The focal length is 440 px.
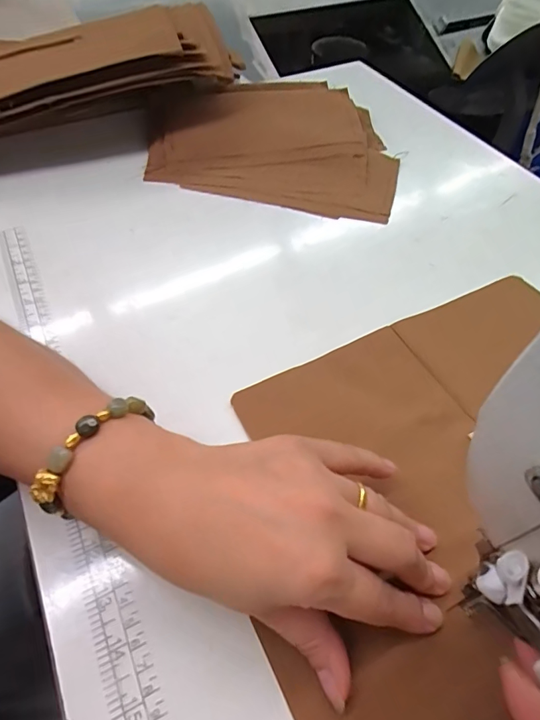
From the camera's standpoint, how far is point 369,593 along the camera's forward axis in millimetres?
188

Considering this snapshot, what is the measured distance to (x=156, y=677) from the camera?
20.7cm

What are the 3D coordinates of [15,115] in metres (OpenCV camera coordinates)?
(-0.238, -0.229, 0.410)

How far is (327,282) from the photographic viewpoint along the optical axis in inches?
20.14

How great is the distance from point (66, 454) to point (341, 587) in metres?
0.135

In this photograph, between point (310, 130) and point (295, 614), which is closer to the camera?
point (295, 614)

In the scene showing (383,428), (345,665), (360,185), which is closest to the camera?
(345,665)

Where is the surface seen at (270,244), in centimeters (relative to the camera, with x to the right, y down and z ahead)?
(0.0, -12.3, 46.6)

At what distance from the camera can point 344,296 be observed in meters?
0.526

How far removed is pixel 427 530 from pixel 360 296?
1.103ft

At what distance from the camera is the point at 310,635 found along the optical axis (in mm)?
200

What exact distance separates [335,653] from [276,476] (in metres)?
0.086

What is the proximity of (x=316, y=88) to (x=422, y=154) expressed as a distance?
0.145 m

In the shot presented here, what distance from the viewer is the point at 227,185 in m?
0.444

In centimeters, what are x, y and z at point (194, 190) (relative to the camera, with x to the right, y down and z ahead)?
(-7.5, -16.8, 43.5)

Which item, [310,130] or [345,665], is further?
[310,130]

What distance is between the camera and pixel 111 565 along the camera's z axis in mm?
235

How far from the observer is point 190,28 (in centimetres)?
46.5

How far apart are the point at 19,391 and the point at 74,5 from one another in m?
0.846

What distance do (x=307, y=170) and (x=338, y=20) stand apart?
662 millimetres

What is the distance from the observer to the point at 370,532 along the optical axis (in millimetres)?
192

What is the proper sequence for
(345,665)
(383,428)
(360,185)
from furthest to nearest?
1. (360,185)
2. (383,428)
3. (345,665)

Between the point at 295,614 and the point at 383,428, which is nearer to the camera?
the point at 295,614
